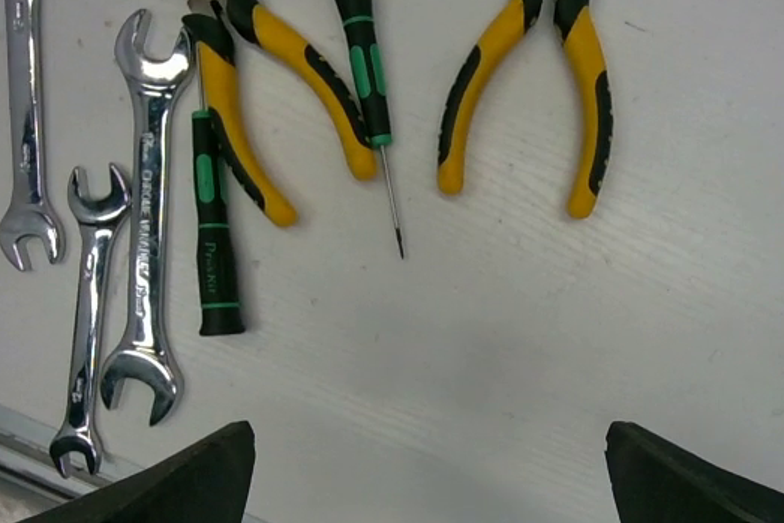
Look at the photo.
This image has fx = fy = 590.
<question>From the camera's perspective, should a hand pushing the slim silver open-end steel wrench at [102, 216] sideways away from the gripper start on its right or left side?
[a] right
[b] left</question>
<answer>[a] right</answer>
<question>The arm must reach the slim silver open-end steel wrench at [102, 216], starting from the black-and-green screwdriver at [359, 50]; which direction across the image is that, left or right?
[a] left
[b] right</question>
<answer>[a] left</answer>
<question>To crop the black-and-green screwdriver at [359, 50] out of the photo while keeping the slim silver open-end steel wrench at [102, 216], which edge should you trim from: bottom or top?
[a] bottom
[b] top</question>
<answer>[b] top</answer>
